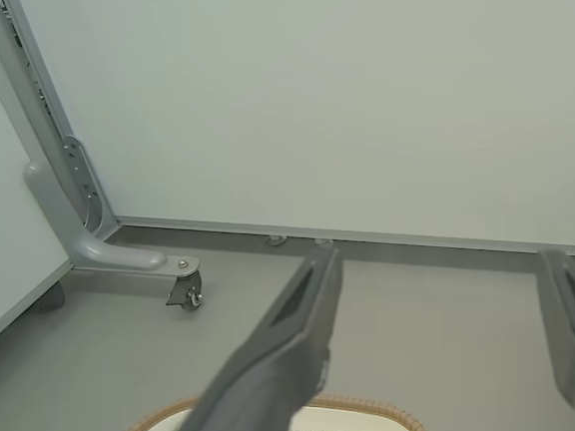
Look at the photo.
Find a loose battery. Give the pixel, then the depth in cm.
I'd need a view that shows the loose battery, and this one doesn't.
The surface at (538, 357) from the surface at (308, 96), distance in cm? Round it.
roughly 50 cm
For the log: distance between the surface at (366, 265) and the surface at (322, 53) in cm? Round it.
roughly 37 cm
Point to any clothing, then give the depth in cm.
I can't find the clothing in this picture.
